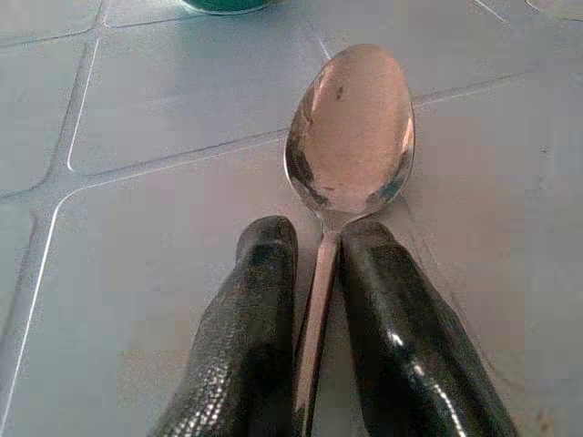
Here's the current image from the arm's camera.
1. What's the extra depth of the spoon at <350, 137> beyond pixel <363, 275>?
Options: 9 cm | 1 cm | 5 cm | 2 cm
5 cm
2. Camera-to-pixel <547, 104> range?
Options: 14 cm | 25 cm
14 cm
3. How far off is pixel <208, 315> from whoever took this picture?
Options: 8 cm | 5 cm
8 cm
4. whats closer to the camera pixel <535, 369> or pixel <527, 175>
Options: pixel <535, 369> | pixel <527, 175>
pixel <535, 369>
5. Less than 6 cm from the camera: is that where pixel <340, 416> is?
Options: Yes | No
No
